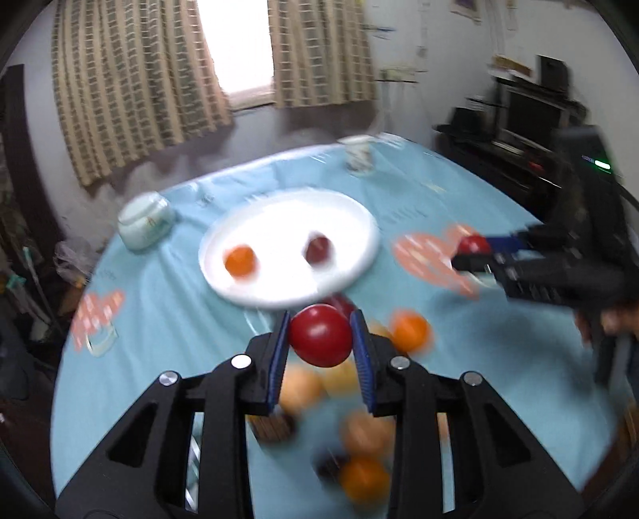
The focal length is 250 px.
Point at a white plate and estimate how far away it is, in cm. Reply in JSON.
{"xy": [352, 216], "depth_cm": 37.9}
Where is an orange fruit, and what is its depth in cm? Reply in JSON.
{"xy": [240, 260], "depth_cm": 30.1}
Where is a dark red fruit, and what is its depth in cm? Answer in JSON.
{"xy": [318, 250], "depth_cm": 29.9}
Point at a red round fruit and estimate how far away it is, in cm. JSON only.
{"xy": [320, 335], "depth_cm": 10.3}
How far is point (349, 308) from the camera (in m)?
0.235
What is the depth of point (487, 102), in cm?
95.4
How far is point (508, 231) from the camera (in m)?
0.322
